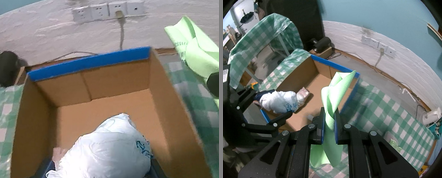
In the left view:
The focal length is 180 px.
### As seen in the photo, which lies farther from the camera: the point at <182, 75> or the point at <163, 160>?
the point at <182, 75>

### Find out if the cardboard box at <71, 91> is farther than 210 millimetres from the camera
yes

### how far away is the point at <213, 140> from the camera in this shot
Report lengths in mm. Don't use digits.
two hundred sixty-two millimetres

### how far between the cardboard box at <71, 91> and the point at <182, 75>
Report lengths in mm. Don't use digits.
two hundred thirty-four millimetres

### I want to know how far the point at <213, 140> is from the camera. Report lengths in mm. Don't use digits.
two hundred sixty-two millimetres

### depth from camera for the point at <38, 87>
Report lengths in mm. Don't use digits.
three hundred fifteen millimetres

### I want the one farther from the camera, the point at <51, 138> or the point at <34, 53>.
the point at <34, 53>

